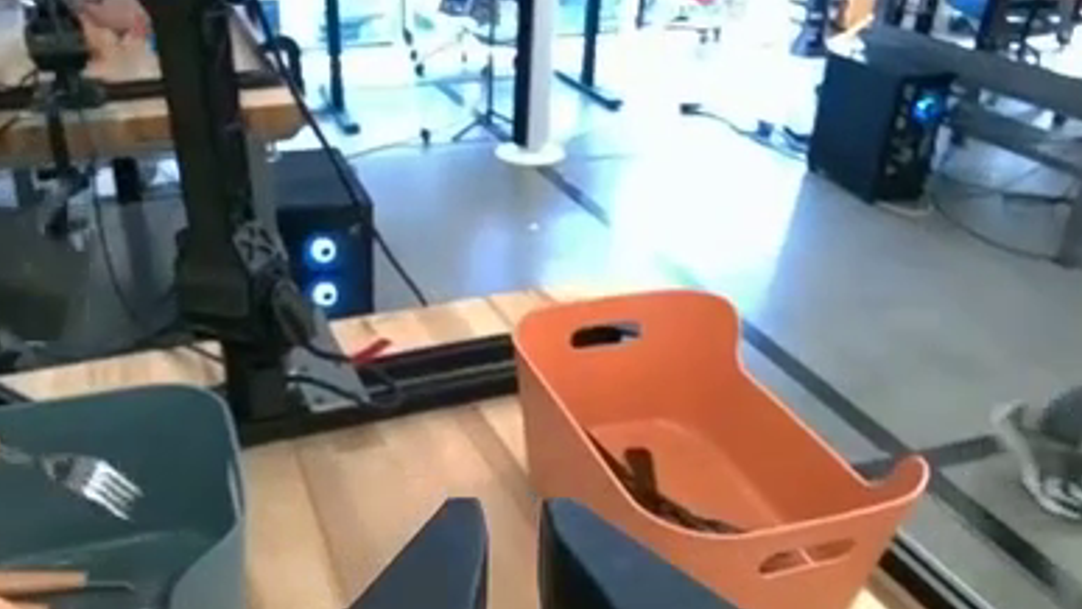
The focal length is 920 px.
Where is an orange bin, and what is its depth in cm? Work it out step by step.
Position in the image: (742, 498)
Opposite edges: (516, 330), (886, 543)
Apparent span = √((886 - 516)² + (543 - 330)²) = 427 px
Actual span ≈ 28.8 cm
Depth = focal length × actual span / apparent span = 920 × 28.8 / 427 = 62.1 cm
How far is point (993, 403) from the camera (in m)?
2.356
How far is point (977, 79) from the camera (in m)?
3.272
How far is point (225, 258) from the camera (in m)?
0.661
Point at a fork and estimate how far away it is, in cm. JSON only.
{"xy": [85, 476], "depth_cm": 52.7}
